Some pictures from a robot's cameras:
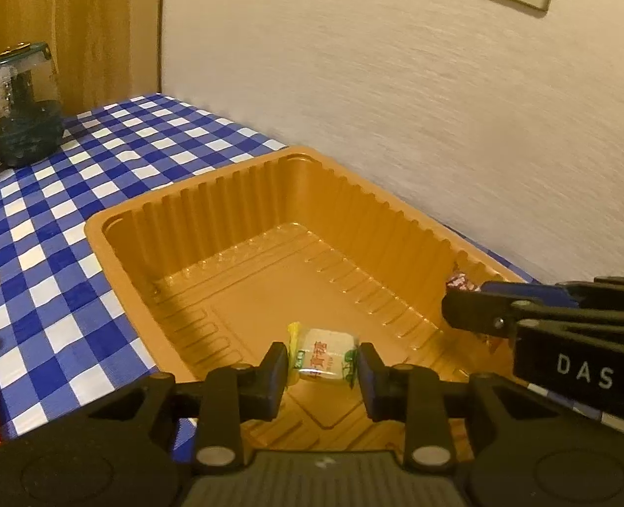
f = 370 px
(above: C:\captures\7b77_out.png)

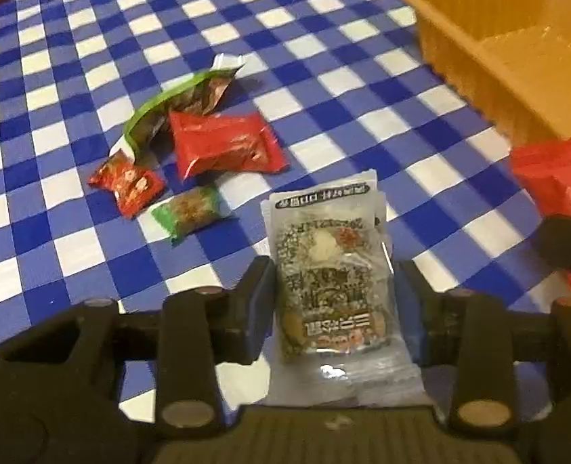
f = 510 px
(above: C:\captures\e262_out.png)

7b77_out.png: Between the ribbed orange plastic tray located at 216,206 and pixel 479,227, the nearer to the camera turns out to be the ribbed orange plastic tray located at 216,206.
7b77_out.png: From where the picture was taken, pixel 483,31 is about ten inches away.
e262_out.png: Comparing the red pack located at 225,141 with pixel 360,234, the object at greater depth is the red pack located at 225,141.
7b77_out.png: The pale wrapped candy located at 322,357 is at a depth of six inches.
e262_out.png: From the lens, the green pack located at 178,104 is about thirteen inches away.
